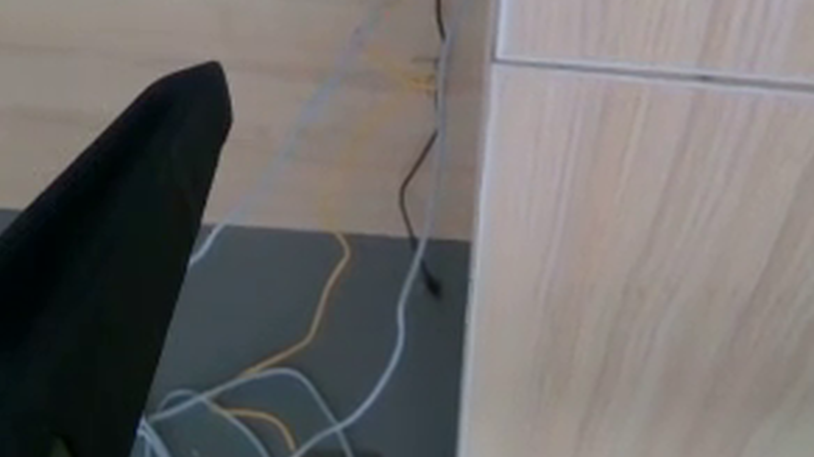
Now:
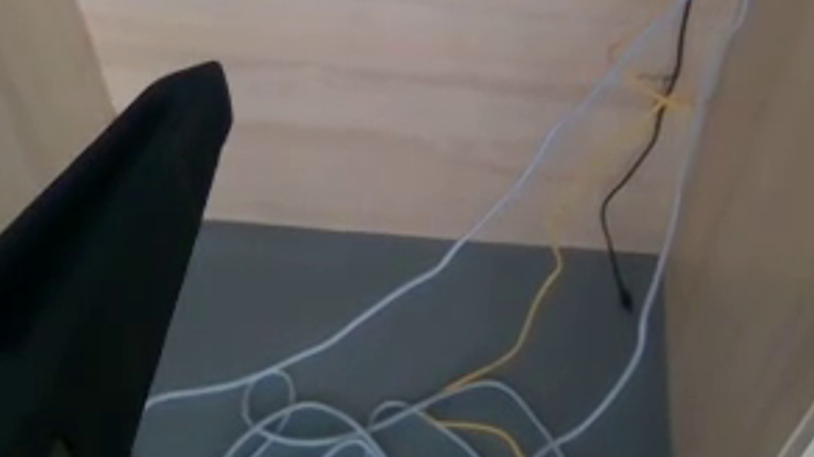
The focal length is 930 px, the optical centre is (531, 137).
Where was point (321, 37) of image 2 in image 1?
[88, 20]
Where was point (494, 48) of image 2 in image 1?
[263, 31]
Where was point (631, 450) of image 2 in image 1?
[419, 437]
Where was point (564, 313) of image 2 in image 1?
[367, 301]
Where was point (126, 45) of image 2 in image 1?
out of view
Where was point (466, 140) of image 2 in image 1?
[256, 126]
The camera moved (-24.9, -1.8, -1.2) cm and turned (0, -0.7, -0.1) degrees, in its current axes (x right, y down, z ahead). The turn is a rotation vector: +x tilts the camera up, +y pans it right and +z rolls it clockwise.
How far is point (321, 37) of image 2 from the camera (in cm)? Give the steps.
Same point in image 1: (88, 20)
Lens distortion: small
Without the rotation = (88, 20) rotated by (0, 0.7, 0.1) degrees = (102, 20)
Shift in x = 102 - 321 = -219 px
Pixels from centre = 102 - 531 = -429 px
Depth = (focal length * move right - pixels from centre * move ahead) / shift = (930 * (-24.9) - (-429) * (-1.2)) / (-219) = (-23157 - 514.8) / (-219) = -23671.8 / (-219) = 108.1 cm
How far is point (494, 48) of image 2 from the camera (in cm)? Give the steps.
Same point in image 1: (263, 31)
Lens distortion: small
Without the rotation = (263, 31) rotated by (0, 0.7, 0.1) degrees = (275, 31)
Shift in x = 275 - 494 = -219 px
Pixels from centre = 275 - 531 = -256 px
Depth = (focal length * move right - pixels from centre * move ahead) / shift = (930 * (-24.9) - (-256) * (-1.2)) / (-219) = (-23157 - 307.2) / (-219) = -23464.2 / (-219) = 107.1 cm
